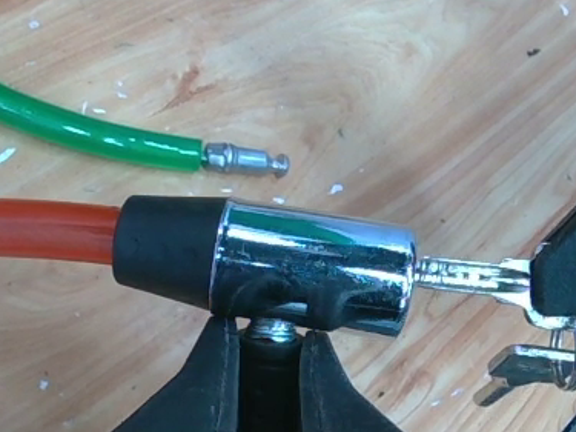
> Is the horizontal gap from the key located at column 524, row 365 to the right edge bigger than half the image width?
No
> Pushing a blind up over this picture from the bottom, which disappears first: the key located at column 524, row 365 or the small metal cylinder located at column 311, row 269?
The key
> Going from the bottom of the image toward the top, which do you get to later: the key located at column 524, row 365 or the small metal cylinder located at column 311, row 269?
The small metal cylinder
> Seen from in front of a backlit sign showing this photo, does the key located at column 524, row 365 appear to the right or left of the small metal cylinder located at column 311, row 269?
Right
